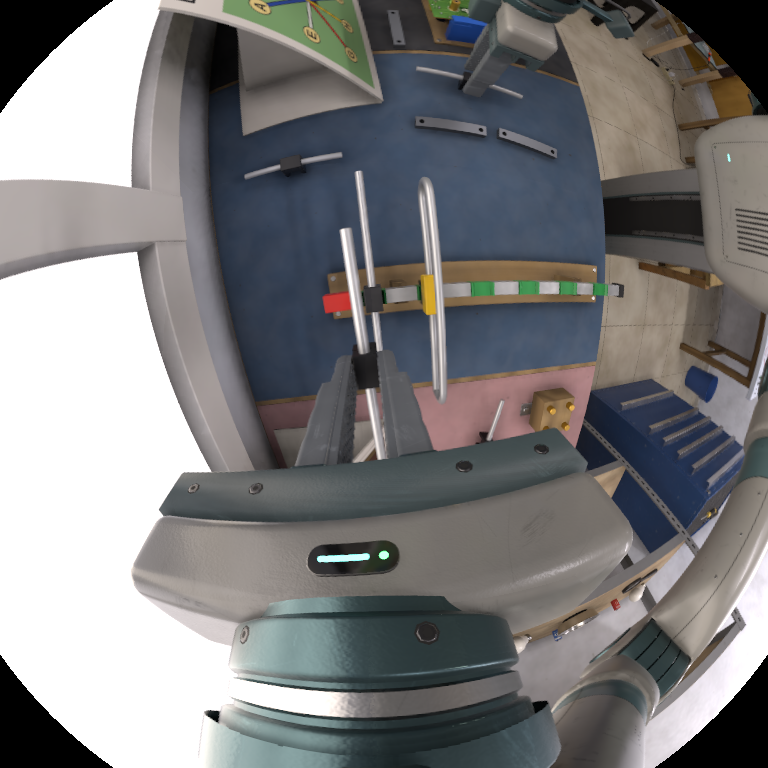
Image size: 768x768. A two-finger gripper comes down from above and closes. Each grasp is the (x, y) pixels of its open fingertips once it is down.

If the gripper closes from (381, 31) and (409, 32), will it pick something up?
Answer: Yes

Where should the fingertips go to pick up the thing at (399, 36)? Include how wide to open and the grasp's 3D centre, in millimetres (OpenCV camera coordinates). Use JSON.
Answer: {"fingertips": [[381, 30], [407, 30]], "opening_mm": 38, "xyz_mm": [16, -514, 170]}

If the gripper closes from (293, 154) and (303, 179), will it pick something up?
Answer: Yes

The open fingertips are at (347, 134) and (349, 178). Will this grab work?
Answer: No

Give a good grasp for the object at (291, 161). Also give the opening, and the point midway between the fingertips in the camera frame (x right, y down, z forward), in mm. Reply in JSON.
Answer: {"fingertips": [[295, 146], [301, 189]], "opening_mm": 66, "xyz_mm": [-108, -273, 272]}

